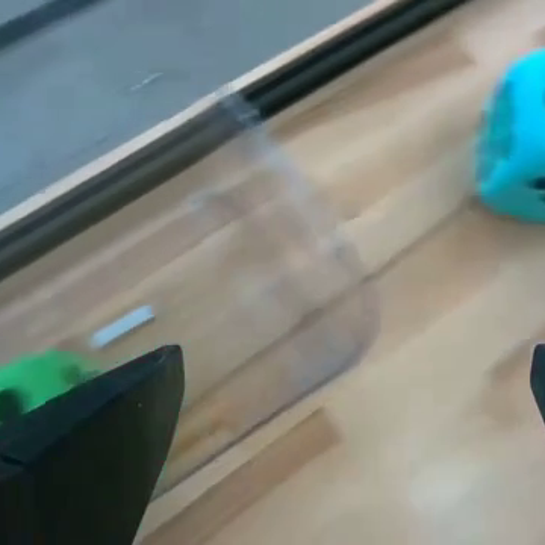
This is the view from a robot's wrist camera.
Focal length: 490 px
Query: State the distance between the gripper fingertips and the bright green die near <17, 386>. Measure in centimeters. No need to be exact.
Result: 18 centimetres
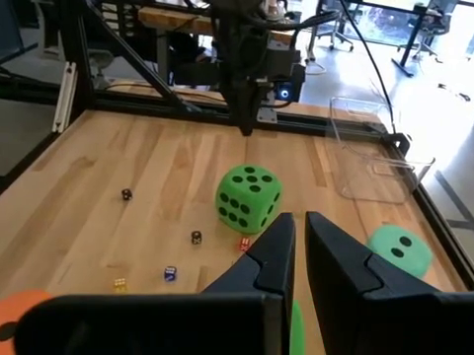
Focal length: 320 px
Query: State the distance between the gripper fingertips and the bright green die near <249, 190>. Measure in centimeters. No need to be exact.
Result: 37 centimetres
